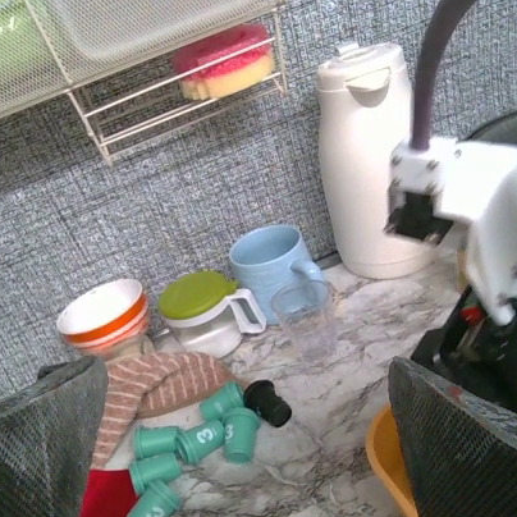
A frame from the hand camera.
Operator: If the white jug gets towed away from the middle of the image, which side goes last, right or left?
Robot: Left
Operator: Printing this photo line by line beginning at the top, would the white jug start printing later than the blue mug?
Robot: No
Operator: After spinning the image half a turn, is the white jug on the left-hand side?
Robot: Yes
